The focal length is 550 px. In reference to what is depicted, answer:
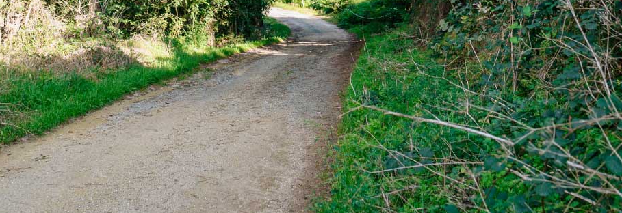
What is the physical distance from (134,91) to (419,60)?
5514mm

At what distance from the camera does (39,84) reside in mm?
8987

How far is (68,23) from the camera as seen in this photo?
12.3 metres

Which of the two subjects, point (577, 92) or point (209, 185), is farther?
point (209, 185)

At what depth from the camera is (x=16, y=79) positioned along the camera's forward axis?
886 centimetres

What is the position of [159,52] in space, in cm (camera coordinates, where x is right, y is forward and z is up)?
(-403, 1425, 143)

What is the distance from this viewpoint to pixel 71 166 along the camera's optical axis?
5.85 metres

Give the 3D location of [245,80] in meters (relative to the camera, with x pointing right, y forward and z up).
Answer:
(-1.49, 12.20, 0.59)

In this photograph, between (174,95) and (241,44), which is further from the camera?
(241,44)

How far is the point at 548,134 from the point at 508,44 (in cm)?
251

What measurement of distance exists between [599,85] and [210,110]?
603 centimetres

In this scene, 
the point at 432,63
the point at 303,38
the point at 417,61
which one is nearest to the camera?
the point at 432,63

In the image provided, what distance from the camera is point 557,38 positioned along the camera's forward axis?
4.23 m

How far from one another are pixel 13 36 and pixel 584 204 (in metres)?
11.1

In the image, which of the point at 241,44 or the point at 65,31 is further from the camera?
the point at 241,44

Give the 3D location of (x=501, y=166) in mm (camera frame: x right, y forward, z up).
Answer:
(921, 2836, -290)

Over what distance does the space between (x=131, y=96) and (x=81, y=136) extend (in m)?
2.97

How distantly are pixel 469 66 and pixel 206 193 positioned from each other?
4.06 meters

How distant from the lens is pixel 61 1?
12533mm

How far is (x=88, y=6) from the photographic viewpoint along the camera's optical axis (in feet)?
42.5

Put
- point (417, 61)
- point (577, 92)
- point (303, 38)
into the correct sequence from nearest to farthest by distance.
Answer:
point (577, 92)
point (417, 61)
point (303, 38)

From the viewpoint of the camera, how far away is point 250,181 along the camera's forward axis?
556 cm

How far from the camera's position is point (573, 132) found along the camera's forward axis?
3.27 meters
